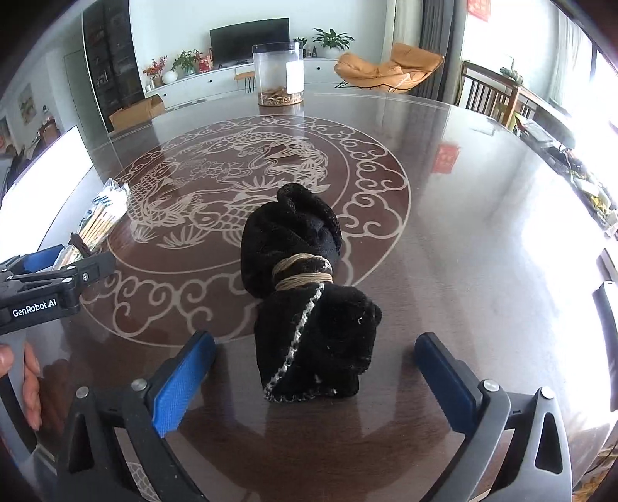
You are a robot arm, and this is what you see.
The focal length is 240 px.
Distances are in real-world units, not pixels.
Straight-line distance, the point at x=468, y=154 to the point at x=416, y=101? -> 25.4 cm
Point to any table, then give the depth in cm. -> x=482, y=201, 18.3 cm
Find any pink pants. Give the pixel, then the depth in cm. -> no pink pants in this image
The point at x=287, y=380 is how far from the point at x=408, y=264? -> 9.7 cm
